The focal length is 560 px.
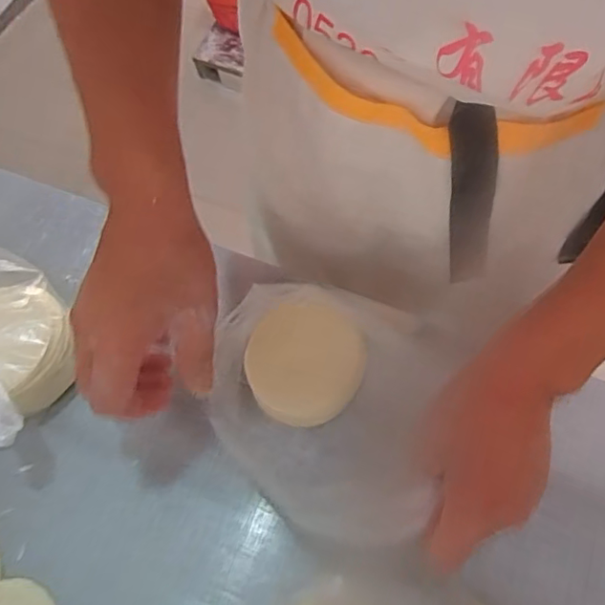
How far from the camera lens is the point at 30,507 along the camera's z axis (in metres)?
0.48

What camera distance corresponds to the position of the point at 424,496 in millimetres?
396

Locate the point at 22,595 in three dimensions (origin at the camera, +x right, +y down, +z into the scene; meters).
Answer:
(-0.191, 0.201, 0.454)

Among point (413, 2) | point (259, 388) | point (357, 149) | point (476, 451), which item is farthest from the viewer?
point (259, 388)

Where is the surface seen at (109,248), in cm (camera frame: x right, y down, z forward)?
(-11.0, -3.4, 34.6)

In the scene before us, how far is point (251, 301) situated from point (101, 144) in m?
0.17

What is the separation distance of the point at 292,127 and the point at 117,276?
0.586ft

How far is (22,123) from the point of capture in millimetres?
1785

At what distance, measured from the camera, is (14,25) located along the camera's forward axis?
2.02m

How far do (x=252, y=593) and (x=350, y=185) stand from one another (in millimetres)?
304

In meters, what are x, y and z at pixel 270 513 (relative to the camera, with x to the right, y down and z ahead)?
(-0.020, 0.153, 0.447)

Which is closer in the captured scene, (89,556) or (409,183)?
(409,183)

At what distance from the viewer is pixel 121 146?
0.34 meters

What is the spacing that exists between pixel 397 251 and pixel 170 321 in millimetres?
229

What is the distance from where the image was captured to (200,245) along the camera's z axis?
1.158ft

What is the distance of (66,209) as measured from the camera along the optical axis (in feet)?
1.94

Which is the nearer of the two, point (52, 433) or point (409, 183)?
point (409, 183)

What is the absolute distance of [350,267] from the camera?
24.04 inches

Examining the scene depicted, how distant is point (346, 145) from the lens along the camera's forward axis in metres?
0.40

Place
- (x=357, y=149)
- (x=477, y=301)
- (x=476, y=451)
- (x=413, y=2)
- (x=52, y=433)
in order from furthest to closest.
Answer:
(x=477, y=301)
(x=52, y=433)
(x=357, y=149)
(x=476, y=451)
(x=413, y=2)

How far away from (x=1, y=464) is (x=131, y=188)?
0.923ft

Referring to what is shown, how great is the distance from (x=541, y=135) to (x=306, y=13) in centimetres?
16.0

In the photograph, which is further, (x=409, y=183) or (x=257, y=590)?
(x=257, y=590)
